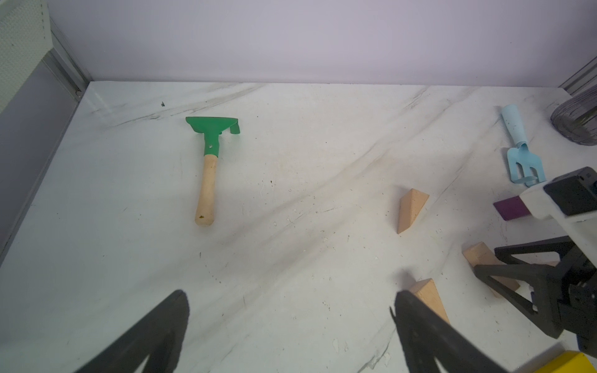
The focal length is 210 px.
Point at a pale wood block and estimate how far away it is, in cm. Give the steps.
Location: (413, 200)
Edges: (398, 225), (418, 191)
Apparent span = sqrt((418 - 398)^2 + (225 - 191)^2) = 39 px
Physical span: about 5.3 cm
Distance = focal length * physical span / apparent span = 210 * 5.3 / 39 = 28.5 cm
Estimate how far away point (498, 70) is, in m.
0.519
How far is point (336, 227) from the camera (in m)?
0.288
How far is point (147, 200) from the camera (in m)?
0.275
